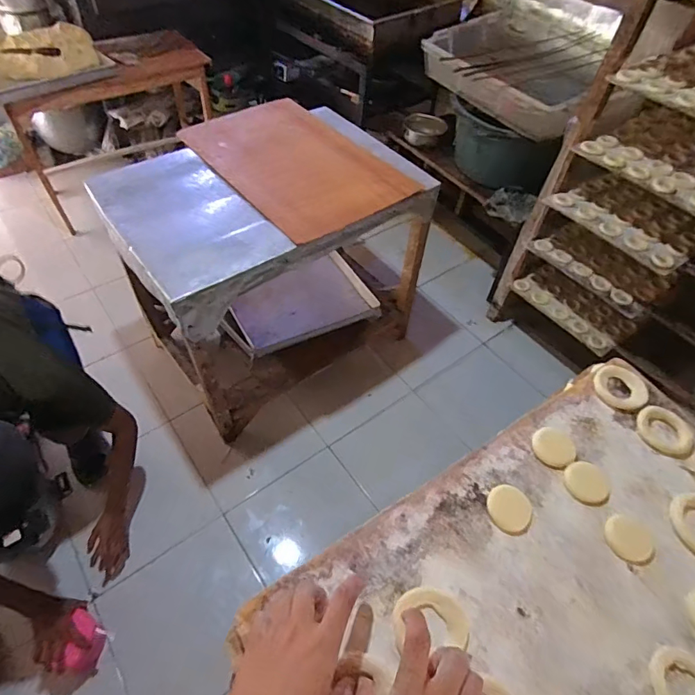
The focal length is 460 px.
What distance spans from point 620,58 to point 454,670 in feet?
4.814

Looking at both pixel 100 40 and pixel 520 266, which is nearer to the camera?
pixel 520 266

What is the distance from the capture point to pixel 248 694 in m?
0.350

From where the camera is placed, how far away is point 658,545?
0.526 meters

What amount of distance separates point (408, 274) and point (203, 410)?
34.00 inches

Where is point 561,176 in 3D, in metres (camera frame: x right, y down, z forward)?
(0.685, -0.549, 1.492)

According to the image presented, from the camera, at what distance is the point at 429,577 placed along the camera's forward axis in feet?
1.623

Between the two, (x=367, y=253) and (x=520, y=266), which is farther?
(x=367, y=253)

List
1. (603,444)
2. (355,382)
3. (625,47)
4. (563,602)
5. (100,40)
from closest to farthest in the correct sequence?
(563,602)
(603,444)
(625,47)
(355,382)
(100,40)

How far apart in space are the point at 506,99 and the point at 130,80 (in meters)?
1.797

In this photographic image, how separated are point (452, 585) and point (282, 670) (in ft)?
0.680

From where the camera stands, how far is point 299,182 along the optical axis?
1.322 m

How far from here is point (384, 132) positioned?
216.1 cm

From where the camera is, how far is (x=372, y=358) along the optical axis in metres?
1.784

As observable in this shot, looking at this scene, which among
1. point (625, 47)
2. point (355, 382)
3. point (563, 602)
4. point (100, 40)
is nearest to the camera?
point (563, 602)

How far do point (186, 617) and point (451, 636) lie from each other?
113.7cm

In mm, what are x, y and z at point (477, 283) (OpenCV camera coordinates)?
(609, -302, 2183)

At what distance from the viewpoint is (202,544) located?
1421 mm

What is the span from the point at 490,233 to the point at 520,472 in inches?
69.09

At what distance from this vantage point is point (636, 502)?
0.554 meters

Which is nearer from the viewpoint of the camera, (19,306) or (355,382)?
(19,306)

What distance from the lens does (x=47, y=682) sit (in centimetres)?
118.2

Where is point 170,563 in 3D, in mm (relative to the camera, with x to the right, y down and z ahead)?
(-533, 648, 1391)
